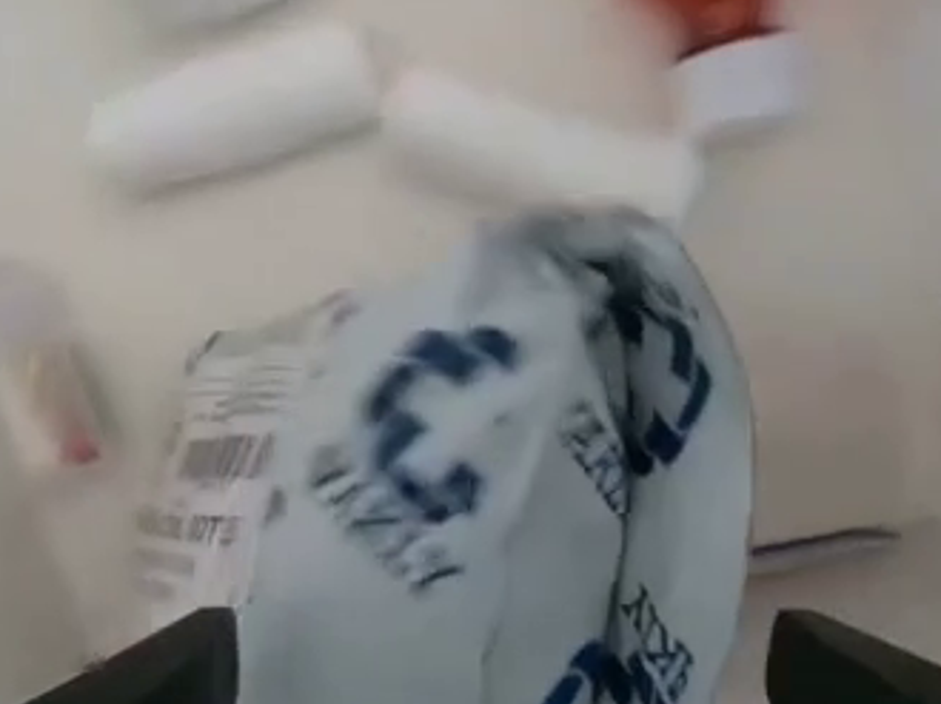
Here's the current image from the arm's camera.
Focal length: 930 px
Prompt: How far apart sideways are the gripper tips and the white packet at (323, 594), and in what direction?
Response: left 1.8 cm

